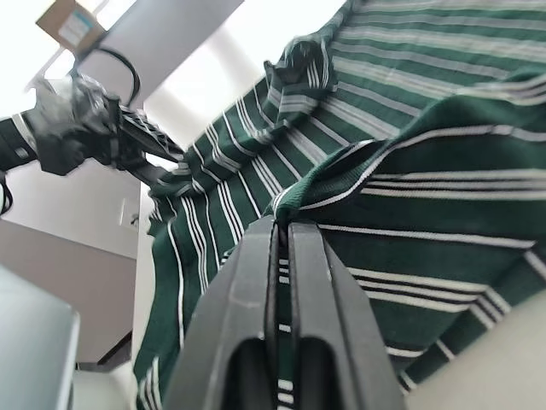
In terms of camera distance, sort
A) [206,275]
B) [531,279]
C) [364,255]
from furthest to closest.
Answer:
1. [206,275]
2. [364,255]
3. [531,279]

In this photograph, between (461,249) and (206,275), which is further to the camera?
(206,275)

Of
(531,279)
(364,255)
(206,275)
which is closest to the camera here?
(531,279)

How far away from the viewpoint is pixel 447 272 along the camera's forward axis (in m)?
0.102

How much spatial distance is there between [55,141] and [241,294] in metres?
0.279

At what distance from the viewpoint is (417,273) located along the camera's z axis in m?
0.107

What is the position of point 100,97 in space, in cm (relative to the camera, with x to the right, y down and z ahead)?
(-17.4, -11.7, 25.5)

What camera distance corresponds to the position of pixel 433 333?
0.303 ft

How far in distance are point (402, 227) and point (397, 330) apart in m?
0.042

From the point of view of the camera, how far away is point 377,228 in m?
0.115

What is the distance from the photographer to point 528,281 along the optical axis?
84 millimetres

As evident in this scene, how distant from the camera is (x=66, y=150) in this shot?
0.246 metres

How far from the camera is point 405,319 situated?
10.0 centimetres

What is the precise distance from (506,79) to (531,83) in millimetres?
11

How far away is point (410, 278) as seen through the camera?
107 millimetres

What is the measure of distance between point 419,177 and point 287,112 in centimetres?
14.5

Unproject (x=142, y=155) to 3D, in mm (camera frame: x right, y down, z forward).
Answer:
(-147, -66, 284)

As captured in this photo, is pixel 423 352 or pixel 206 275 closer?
pixel 423 352

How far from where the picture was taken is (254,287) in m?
0.062

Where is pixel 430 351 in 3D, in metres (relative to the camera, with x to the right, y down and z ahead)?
(0.054, 0.048, 0.092)

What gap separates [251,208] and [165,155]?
13.7cm

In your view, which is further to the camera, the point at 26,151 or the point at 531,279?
the point at 26,151
